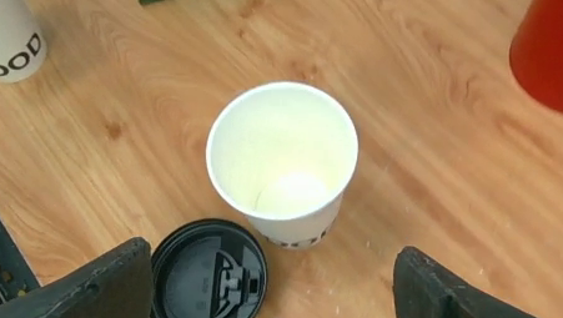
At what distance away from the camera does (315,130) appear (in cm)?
34.6

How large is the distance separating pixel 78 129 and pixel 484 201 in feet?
1.11

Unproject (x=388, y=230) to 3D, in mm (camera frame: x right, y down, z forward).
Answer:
(81, 54, 397)

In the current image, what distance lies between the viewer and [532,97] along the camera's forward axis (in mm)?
432

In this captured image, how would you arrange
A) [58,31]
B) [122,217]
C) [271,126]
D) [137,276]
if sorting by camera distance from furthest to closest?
[58,31] > [122,217] > [271,126] > [137,276]

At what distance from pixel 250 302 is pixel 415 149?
17.5cm

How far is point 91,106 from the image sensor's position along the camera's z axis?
1.551 feet

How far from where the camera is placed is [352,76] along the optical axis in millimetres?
459

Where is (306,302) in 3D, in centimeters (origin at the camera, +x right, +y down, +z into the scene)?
(1.8, 10.4, 38.0)

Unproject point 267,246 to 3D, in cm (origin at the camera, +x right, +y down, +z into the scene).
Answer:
(-1.0, 6.6, 40.2)

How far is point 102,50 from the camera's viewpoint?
1.633 ft

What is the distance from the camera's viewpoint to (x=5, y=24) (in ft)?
1.44

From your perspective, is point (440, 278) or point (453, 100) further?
point (453, 100)

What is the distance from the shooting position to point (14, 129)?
1.547ft

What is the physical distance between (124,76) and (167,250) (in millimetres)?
174

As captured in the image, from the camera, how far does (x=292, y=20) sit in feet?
1.61

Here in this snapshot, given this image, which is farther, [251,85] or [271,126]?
[251,85]

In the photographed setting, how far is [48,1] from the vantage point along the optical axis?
531 millimetres

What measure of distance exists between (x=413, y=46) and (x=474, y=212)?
15.6 centimetres

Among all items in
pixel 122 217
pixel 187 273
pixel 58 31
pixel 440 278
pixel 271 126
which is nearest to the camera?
pixel 440 278

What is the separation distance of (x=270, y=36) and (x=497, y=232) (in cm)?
25.4

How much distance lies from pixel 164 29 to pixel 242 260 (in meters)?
0.24

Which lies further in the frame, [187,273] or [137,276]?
[187,273]
